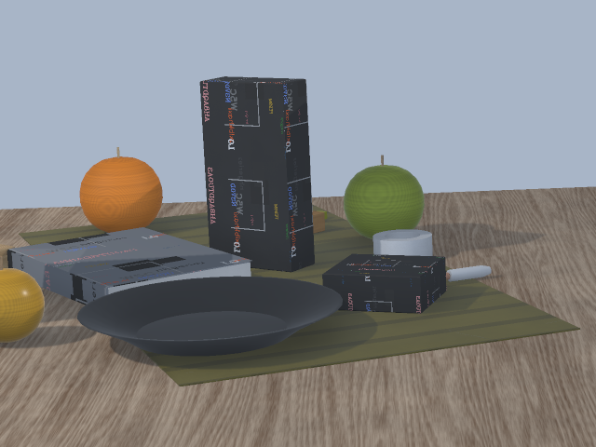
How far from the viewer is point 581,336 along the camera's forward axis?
1280 mm

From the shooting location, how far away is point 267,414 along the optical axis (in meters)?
1.129

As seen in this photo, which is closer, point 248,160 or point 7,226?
point 248,160

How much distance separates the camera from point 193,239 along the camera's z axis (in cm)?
169.2

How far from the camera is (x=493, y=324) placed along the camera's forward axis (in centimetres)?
132.2

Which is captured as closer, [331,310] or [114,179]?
[331,310]

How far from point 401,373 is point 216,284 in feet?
0.842

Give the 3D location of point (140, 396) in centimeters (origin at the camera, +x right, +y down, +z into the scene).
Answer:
(-10.7, 11.7, 118.4)

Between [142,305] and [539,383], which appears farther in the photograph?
[142,305]

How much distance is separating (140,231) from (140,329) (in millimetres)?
296

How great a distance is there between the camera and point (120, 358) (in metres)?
1.283

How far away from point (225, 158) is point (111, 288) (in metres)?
0.195

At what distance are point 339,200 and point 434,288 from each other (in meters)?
0.479

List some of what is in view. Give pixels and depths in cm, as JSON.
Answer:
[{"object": "plug", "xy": [467, 273], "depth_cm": 146.7}]

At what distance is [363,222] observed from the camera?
1.619 meters

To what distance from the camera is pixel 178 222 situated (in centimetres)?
178.4

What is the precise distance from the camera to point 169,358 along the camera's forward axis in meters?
1.269

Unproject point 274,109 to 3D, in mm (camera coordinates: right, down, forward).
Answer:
(-21, -98, 1507)
